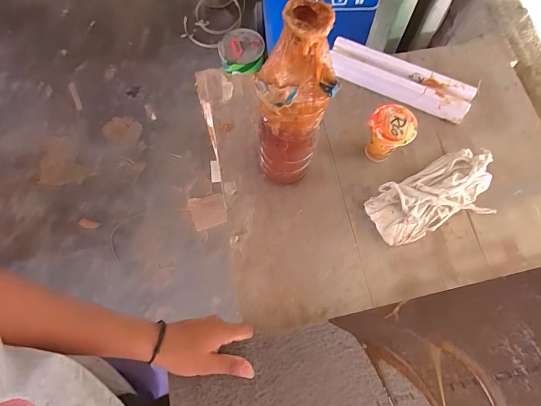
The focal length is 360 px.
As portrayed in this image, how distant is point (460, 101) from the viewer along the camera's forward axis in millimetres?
631

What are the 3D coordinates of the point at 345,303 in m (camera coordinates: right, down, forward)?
(0.115, 0.153, 0.549)

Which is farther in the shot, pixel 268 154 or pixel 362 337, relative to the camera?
pixel 268 154

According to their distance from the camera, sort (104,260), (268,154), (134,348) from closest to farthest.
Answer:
(134,348)
(268,154)
(104,260)

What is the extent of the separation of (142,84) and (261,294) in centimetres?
142.6

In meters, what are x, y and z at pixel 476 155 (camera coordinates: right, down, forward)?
(0.348, -0.081, 0.592)

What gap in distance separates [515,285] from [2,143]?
1.87 m

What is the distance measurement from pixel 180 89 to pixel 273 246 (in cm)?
124.9

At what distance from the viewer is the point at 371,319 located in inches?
18.70

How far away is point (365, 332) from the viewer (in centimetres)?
47.2

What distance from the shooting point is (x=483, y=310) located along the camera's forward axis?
1.505ft

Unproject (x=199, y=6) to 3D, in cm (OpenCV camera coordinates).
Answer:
(-34.8, -97.4, 183.3)

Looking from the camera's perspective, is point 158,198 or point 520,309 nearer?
point 520,309

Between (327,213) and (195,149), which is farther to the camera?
(195,149)

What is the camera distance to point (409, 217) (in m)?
0.55

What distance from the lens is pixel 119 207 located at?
4.833 feet

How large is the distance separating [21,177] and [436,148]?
1564 mm

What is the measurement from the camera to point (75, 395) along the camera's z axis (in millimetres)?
341

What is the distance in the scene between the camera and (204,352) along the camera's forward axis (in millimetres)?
442

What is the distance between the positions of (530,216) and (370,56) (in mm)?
401

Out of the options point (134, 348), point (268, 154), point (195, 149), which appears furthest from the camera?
point (195, 149)

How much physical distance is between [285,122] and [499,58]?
21.92 inches

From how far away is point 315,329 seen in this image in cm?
47.7
